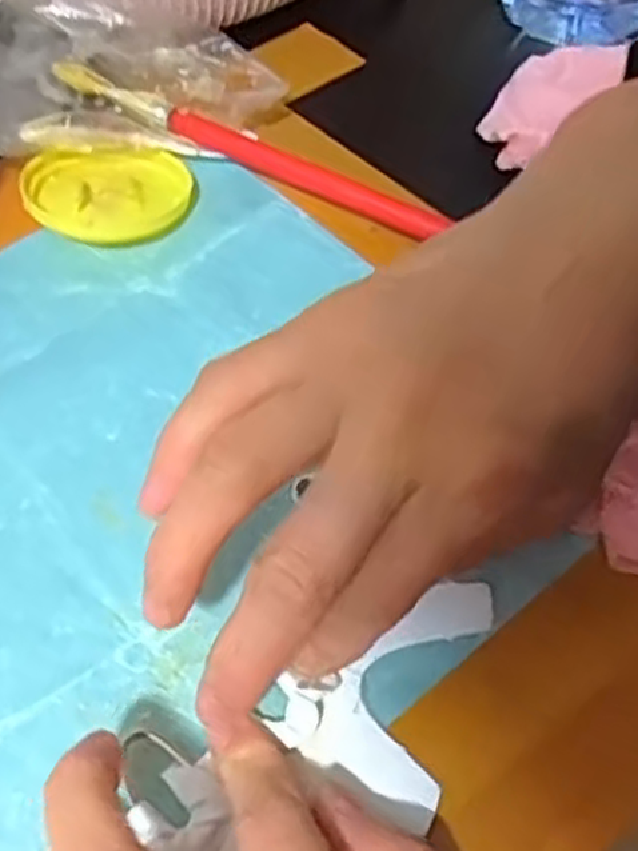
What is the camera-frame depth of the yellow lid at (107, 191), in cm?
37.9
